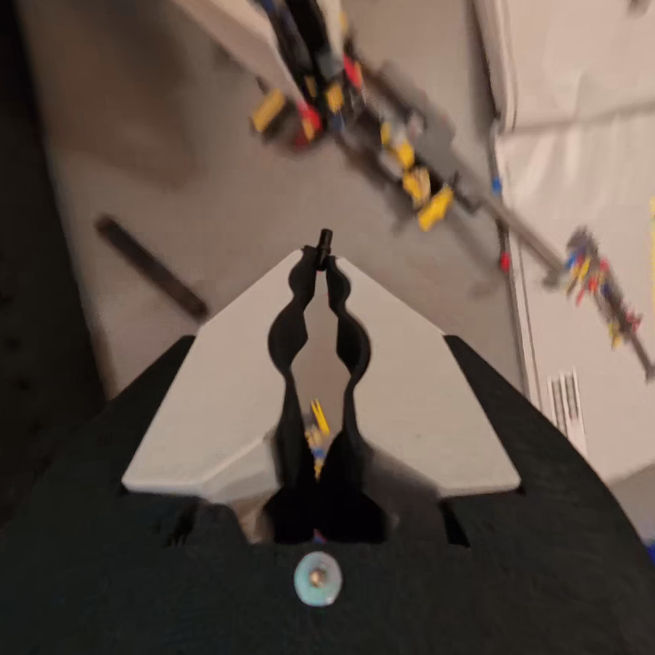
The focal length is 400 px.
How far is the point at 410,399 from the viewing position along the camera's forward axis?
0.080m

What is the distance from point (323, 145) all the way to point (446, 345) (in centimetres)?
16.9

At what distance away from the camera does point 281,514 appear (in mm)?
262

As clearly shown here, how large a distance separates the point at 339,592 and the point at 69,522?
0.041 m

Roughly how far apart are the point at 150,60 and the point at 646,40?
0.954 feet

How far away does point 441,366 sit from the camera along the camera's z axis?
0.287ft

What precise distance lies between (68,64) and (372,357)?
0.215m

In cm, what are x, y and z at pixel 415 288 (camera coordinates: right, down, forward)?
(5.5, -2.5, 25.2)

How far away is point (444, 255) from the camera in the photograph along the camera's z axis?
0.251 meters

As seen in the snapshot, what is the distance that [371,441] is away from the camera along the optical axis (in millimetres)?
72

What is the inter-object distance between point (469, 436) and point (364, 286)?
5.3 centimetres

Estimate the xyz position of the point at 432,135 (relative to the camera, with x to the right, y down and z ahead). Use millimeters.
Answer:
(56, -104, 211)

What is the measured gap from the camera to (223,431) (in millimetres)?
74

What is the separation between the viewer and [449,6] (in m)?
0.220

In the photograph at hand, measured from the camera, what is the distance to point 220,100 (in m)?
0.205

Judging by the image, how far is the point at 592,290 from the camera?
0.904 ft

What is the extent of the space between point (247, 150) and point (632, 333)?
0.957ft

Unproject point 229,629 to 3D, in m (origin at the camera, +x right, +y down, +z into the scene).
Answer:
(-0.011, 0.034, 0.048)
